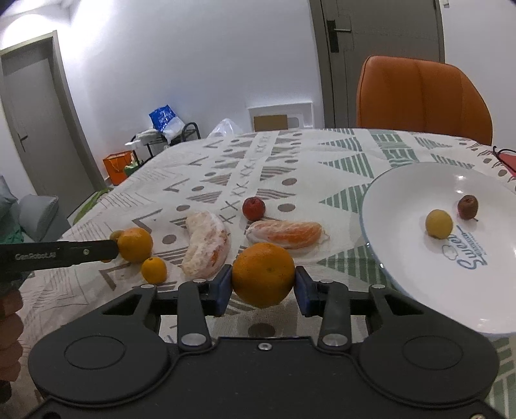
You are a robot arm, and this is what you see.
Edge to edge, the small orange fruit @ [264, 269] spans 3 cm.
The small orange fruit @ [264, 269] sits 12 cm from the camera.
Taking depth into account, the white plate @ [463, 275] and the red fruit @ [253, 208] are 21 cm apart.
The camera is separated from the white plate by 14 cm.
